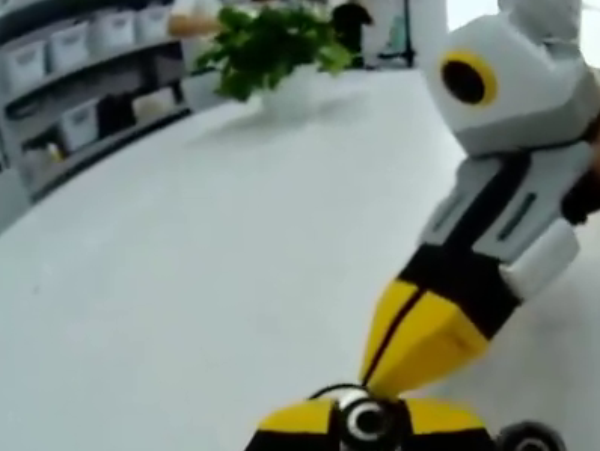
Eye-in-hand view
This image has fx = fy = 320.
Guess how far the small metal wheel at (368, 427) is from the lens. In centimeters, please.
Around 12.2 cm
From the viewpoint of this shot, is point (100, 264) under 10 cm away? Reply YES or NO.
NO
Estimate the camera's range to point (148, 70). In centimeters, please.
Around 218.4 cm
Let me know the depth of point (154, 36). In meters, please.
Around 1.796 m
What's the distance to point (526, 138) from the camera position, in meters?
Around 0.111 m
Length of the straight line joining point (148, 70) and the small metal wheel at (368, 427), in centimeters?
Around 278.8 cm
